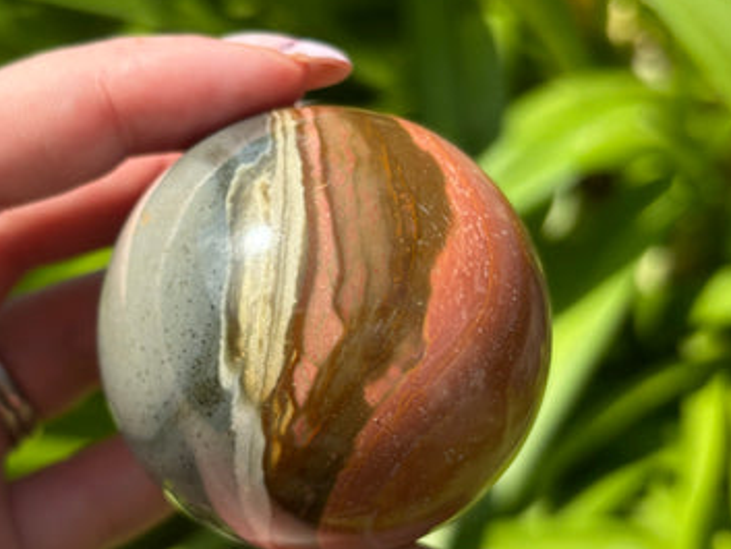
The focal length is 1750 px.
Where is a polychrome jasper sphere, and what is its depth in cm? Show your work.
Pixel: (324, 330)
Edges: (166, 172), (485, 487)
Span in the image = √((485 − 166)² + (487 − 172)²) = 448 px
Real span ≈ 4.7 cm
Depth = focal length × real span ÷ span in the image = 1750 × 4.7 ÷ 448 = 18.4 cm
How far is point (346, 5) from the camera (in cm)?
31.4
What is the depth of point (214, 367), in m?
0.185
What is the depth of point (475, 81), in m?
0.283
